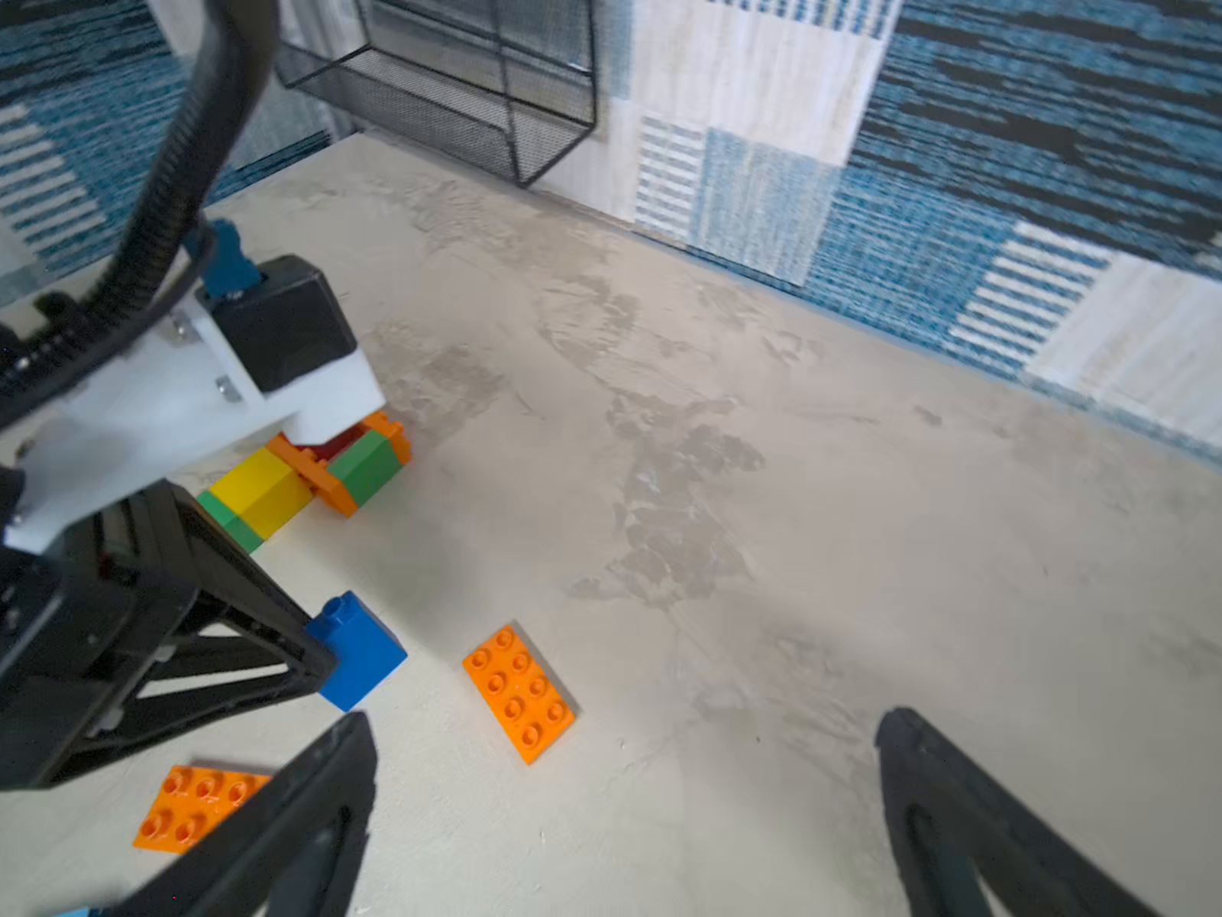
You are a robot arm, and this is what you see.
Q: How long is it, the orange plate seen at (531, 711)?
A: 6.4 cm.
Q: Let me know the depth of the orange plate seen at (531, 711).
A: 28.2 cm.
